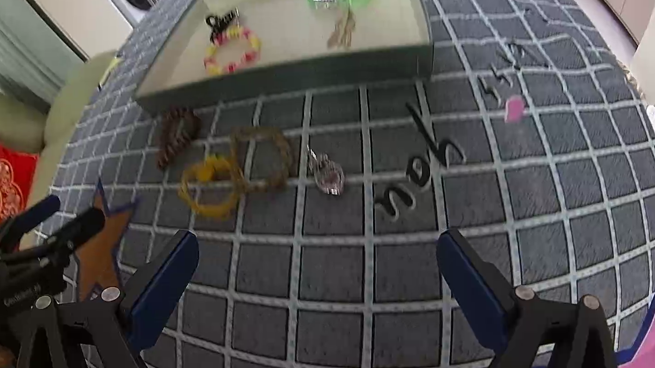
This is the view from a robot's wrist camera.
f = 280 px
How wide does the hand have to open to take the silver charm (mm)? 18 millimetres
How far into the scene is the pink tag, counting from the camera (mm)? 164 millimetres
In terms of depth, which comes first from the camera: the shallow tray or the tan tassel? The shallow tray
